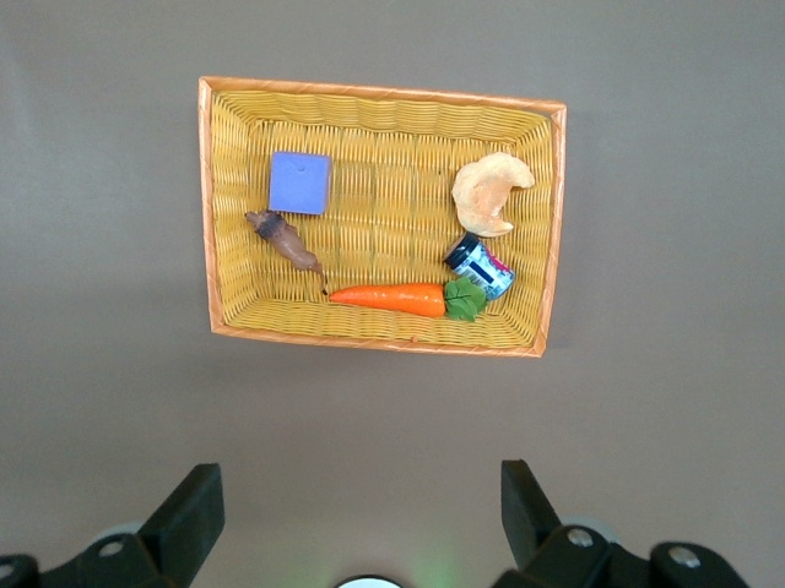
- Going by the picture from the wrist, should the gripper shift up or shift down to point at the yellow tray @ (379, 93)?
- up
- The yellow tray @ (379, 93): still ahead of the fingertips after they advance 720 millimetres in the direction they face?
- no
